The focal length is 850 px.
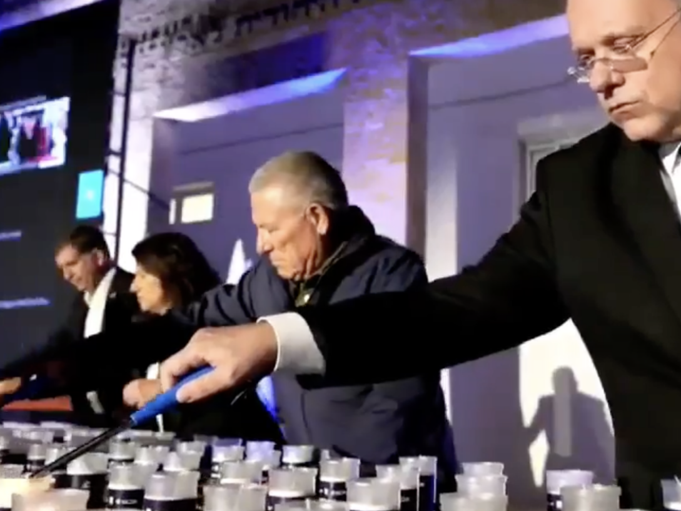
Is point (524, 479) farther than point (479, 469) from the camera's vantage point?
Yes

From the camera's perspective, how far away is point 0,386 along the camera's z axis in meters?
2.22

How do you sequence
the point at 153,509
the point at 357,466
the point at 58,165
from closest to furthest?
the point at 153,509 → the point at 357,466 → the point at 58,165

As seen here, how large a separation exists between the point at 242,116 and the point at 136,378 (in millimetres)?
3100

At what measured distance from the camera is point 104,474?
4.58 ft

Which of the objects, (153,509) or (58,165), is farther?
(58,165)

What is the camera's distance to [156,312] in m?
3.22

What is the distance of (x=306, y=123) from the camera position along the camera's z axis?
5.43 m

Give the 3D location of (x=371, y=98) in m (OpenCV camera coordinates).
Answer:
(0.17, -0.82, 4.45)

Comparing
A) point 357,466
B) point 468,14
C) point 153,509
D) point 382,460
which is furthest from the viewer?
point 468,14

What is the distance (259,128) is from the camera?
18.6ft

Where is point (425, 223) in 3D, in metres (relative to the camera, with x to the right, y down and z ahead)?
(0.43, -0.16, 4.28)

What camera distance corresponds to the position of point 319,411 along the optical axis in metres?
2.30

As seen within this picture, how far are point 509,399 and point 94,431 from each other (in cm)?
282

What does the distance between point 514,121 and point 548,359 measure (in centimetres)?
132

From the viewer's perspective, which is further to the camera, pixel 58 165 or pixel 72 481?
pixel 58 165

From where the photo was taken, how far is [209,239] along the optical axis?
5760 mm

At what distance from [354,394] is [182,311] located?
0.87 metres

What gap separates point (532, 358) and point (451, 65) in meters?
1.74

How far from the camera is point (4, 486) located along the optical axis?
1119 millimetres

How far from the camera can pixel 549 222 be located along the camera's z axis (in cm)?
137

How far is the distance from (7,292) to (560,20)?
3623mm

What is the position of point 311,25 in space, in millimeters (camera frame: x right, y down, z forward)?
(-154, -1302, 4862)
